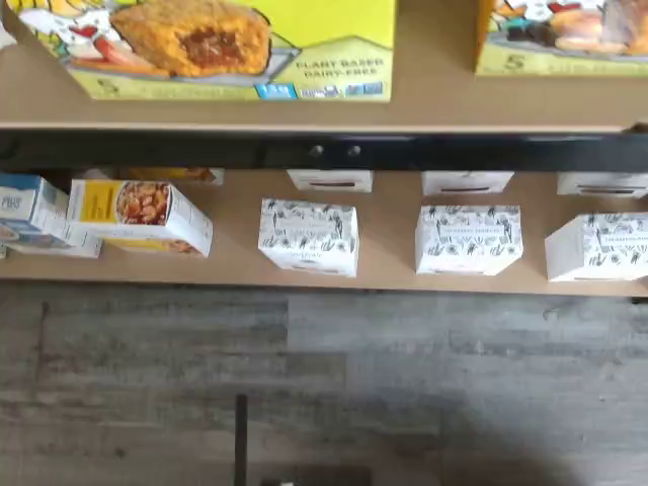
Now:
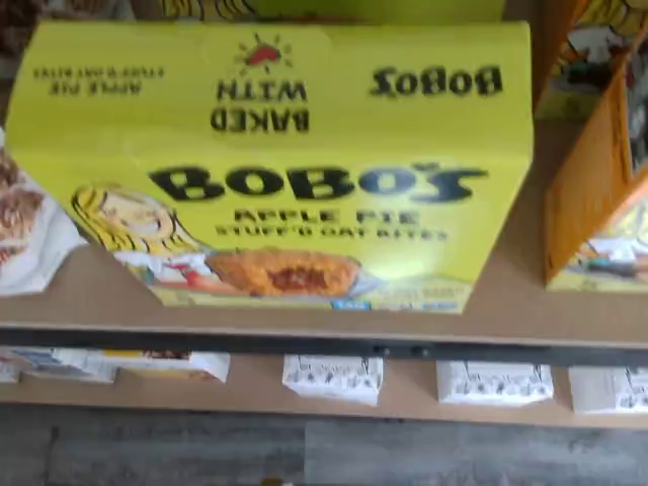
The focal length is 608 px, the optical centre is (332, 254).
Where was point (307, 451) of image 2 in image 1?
[290, 322]
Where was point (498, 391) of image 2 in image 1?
[469, 252]
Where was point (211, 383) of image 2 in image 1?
[193, 256]
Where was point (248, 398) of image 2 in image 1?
[230, 271]
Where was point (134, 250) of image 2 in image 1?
[35, 8]
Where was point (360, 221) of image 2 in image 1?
out of view
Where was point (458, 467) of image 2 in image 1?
[434, 335]
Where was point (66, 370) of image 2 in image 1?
[49, 241]
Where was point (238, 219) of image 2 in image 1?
out of view
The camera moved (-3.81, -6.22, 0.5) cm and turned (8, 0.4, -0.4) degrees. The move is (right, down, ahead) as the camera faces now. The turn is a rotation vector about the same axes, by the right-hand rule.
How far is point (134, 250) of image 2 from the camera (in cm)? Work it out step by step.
Same point in image 1: (35, 8)
Lens distortion: small
Corrected for the turn = (35, 8) rotated by (-8, -0.4, 0.4) degrees = (45, 99)
Parallax in y = 99 - 250 = -151 px
Pixels from centre = 99 - 254 = -155 px
Depth = (focal length · move down - pixels from centre · move ahead) / parallax = (608 · (-6.22) - (-155) · 0.5) / (-151) = (-3781.76 - (-77.5)) / (-151) = -3704.26 / (-151) = 24.5 cm
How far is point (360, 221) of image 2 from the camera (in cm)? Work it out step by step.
Same point in image 1: out of view, so can't triangulate
Depth by eye ≈ 21.6 cm
